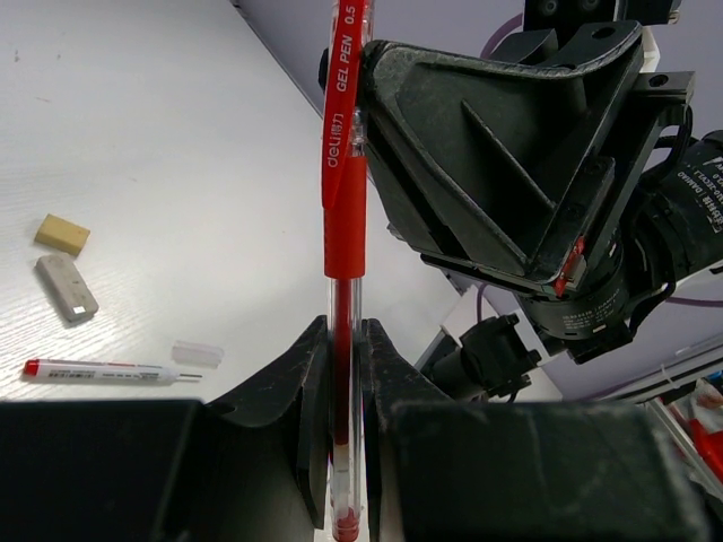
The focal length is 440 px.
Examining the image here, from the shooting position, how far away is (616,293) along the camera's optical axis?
21.4 centimetres

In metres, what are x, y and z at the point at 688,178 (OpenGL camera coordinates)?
(0.147, 0.045, -0.199)

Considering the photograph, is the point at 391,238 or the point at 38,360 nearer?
the point at 38,360

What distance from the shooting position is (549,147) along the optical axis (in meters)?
0.149

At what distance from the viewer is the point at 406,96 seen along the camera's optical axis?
104mm

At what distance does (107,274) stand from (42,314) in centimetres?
6.0

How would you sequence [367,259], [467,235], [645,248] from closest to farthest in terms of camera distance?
[467,235] → [645,248] → [367,259]

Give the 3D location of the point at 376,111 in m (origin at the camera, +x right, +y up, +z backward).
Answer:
(0.003, 0.038, -0.102)

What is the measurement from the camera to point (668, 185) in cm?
20.2

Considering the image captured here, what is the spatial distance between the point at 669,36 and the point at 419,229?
0.662 metres

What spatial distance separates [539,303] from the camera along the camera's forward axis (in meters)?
0.218

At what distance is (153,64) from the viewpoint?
0.558m

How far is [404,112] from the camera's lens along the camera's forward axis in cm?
10.5

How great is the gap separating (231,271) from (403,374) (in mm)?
396

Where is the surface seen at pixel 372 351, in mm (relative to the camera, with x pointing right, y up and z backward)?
(2, -18, -109)

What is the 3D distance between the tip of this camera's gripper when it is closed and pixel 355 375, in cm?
3.8

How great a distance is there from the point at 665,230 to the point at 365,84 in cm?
17.2

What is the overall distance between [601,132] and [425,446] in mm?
150

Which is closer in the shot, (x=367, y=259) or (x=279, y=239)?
(x=279, y=239)

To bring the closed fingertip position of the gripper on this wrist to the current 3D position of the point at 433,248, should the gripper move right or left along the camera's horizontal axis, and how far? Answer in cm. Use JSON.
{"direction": "right", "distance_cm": 3.0}

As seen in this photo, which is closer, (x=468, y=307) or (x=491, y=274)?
(x=491, y=274)

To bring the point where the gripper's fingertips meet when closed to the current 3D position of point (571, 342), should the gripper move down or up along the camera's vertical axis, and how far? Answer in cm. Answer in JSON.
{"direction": "down", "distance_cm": 2.2}

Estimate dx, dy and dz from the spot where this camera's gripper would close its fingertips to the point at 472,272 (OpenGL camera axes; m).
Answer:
(0.045, 0.018, -0.012)

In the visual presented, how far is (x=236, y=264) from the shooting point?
47.0 cm

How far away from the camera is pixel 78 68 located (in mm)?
469

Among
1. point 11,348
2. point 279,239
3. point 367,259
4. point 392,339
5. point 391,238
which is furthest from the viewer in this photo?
point 391,238

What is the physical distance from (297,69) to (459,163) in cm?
83.9
